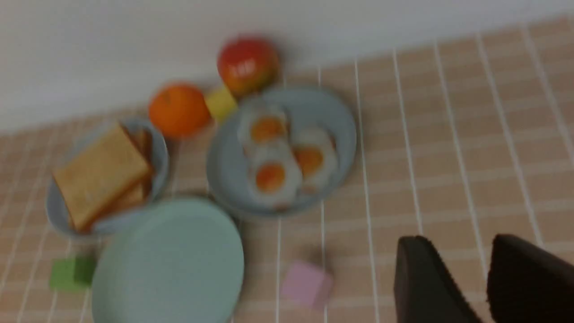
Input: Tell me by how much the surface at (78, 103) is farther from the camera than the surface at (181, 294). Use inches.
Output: Just about 8.7 inches.
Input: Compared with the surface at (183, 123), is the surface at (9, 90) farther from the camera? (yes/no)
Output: Yes.
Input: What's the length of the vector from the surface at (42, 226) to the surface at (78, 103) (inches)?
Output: approx 8.3 inches
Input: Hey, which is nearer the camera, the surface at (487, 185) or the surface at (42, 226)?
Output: The surface at (487, 185) sits closer.
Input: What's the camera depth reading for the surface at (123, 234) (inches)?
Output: Its depth is about 19.4 inches.
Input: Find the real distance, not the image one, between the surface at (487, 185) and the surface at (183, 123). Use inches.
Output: They're about 14.4 inches apart.
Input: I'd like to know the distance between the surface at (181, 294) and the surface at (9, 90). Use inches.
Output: Around 18.7 inches.
